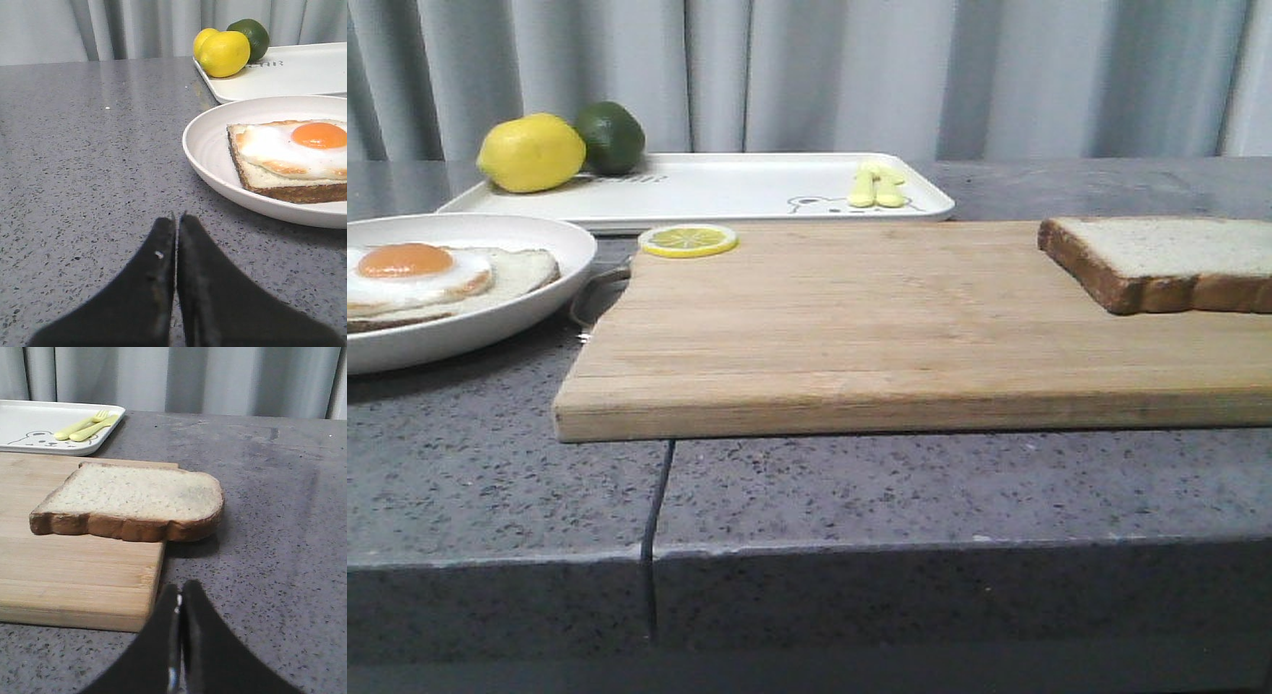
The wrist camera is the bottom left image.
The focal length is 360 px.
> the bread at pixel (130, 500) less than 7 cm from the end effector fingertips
Nope.
